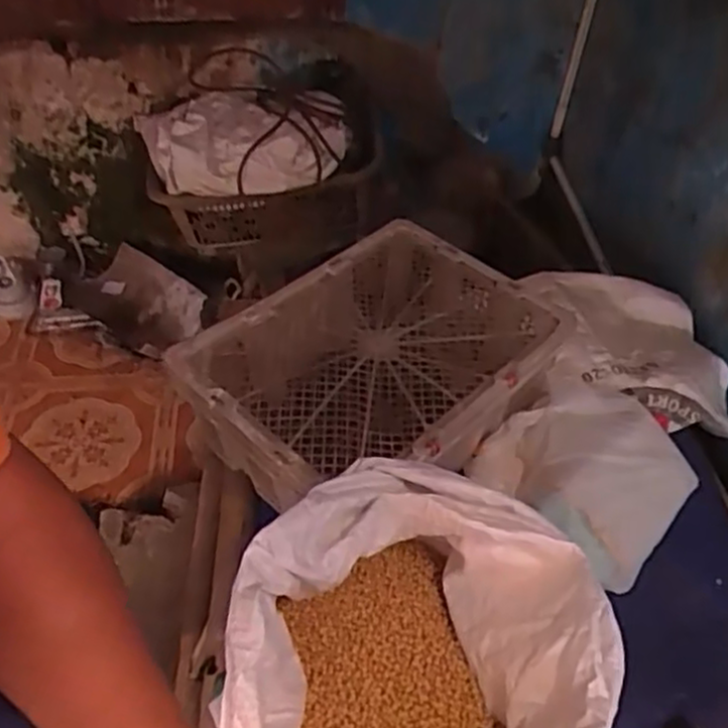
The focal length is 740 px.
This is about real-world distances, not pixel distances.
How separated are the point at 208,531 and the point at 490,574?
2.845 feet

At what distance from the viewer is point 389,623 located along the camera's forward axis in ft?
2.60

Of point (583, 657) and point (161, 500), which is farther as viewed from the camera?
point (161, 500)

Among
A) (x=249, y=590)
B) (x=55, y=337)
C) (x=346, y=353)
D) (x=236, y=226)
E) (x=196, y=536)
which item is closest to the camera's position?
(x=249, y=590)

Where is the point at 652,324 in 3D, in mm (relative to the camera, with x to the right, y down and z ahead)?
(513, -71, 1312)

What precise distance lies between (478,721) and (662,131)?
3.909 feet

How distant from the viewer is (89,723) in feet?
1.19

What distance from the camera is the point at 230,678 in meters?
0.60

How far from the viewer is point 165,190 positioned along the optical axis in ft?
5.34

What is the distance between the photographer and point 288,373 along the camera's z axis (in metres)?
1.03

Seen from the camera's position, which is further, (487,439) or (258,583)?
(487,439)

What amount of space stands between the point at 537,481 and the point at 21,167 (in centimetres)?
152.7

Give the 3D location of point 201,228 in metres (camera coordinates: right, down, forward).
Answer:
(-0.373, -0.311, 1.692)

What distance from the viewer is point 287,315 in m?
1.05

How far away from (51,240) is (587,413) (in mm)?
1547

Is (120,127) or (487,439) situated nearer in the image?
(487,439)

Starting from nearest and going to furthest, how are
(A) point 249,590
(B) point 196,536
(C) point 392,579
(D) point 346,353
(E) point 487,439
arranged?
(A) point 249,590, (C) point 392,579, (D) point 346,353, (E) point 487,439, (B) point 196,536

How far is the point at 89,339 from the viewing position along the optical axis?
6.566 feet

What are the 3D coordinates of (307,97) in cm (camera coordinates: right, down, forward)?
(-12.2, -57.1, 158.1)

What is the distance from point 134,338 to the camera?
1.89 metres

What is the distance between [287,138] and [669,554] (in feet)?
3.54

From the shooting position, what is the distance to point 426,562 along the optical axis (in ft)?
2.88

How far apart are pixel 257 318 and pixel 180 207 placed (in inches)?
28.26
